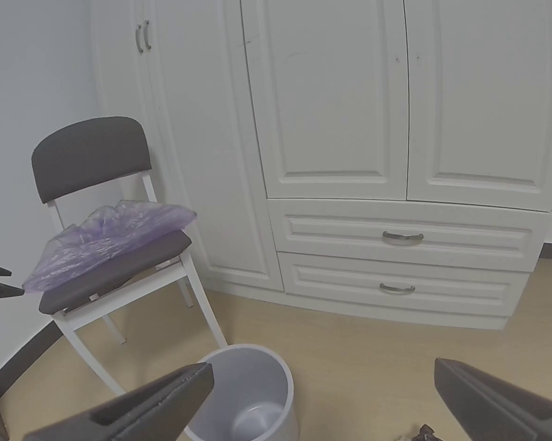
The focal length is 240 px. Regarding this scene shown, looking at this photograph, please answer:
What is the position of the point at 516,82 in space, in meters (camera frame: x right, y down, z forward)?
(0.496, -0.321, 0.329)

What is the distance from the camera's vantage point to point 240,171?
0.747 meters

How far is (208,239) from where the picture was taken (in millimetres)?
944

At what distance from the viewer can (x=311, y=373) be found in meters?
0.618

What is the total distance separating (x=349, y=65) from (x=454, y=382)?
61.3cm

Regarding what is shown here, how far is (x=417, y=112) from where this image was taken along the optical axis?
1.532ft

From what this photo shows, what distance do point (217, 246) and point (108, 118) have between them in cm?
59.0

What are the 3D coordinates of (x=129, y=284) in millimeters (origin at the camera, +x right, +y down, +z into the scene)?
(-344, 139, 519)

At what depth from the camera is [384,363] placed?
592 mm

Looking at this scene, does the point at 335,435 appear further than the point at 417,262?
No

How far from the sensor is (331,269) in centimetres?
74.6

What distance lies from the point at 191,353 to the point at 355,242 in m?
0.674

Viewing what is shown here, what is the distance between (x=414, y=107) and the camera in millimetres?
467

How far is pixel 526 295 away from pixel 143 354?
5.086 ft

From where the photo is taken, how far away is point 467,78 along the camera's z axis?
1.260 ft

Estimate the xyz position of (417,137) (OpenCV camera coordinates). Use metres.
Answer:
(0.319, -0.200, 0.488)

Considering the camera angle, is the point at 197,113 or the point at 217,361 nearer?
the point at 217,361

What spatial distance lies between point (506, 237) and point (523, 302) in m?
0.502

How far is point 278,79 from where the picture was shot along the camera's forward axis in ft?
1.909

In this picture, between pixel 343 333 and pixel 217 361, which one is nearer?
pixel 217 361

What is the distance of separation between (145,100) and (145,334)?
88.8 cm
